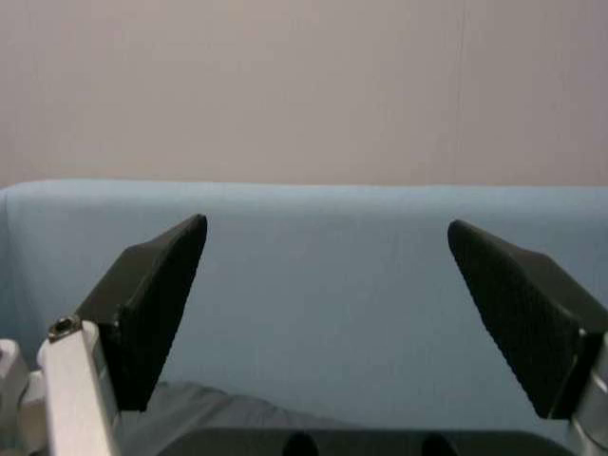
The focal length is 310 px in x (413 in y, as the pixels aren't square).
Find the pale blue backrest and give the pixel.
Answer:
[324,284]

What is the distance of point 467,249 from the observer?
11.3 centimetres
